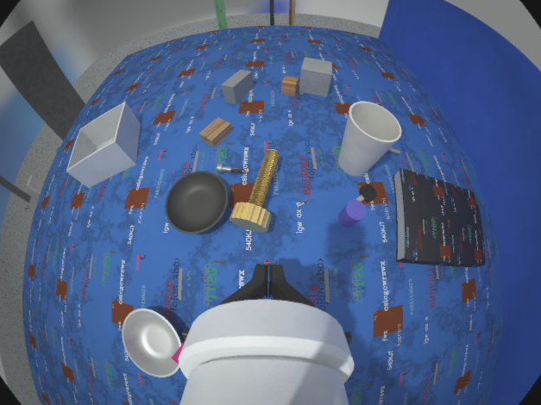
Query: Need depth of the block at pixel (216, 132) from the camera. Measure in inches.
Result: approximately 12.2in
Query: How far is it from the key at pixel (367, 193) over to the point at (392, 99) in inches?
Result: approximately 11.8in
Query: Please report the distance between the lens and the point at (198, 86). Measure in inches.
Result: approximately 15.8in
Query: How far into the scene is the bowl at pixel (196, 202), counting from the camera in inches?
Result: approximately 10.8in
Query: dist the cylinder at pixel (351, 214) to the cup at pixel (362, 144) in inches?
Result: approximately 3.4in
